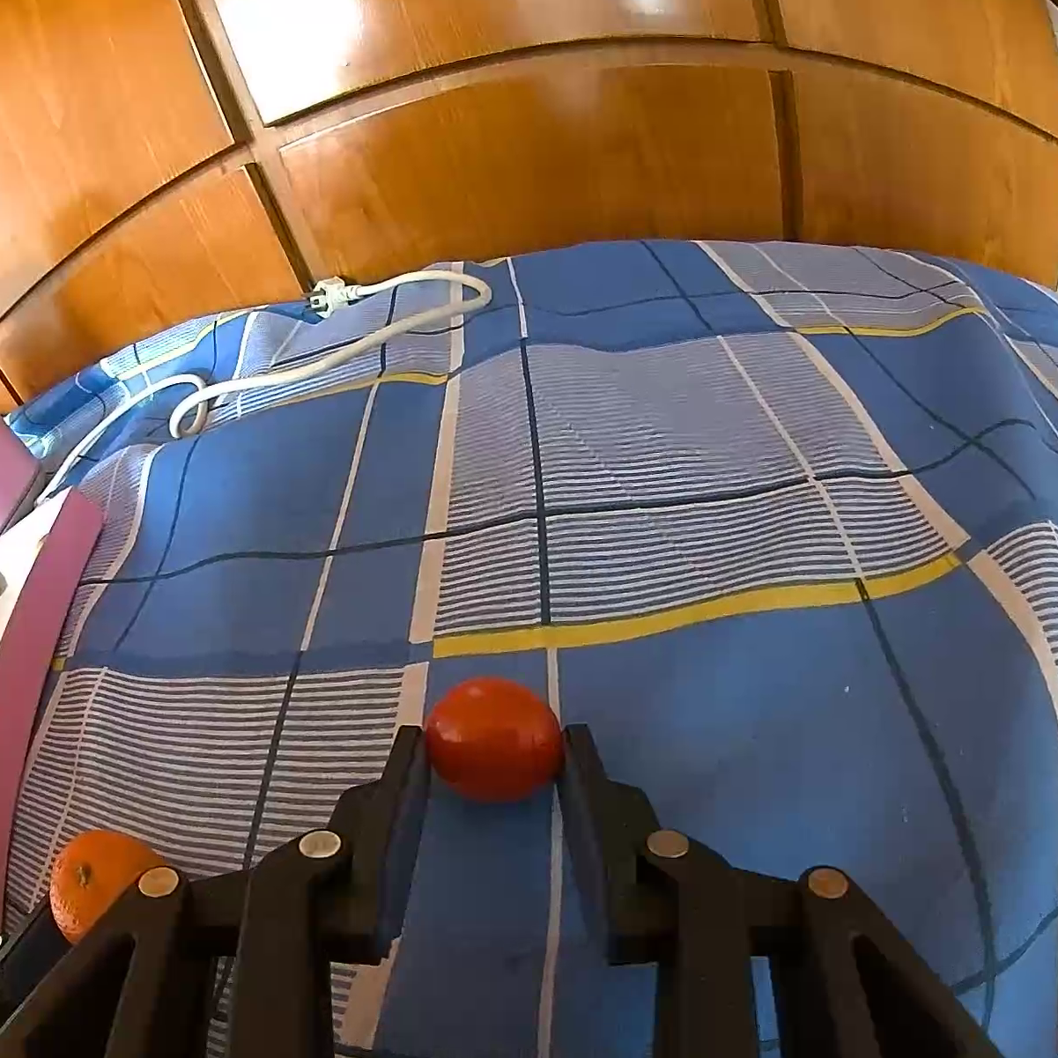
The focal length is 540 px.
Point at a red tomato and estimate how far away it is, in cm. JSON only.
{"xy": [492, 738], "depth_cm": 10.8}
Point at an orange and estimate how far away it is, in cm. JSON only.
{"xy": [99, 861], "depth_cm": 10.0}
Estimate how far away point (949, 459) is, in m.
0.143
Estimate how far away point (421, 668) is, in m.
0.151
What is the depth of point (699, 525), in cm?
15.9
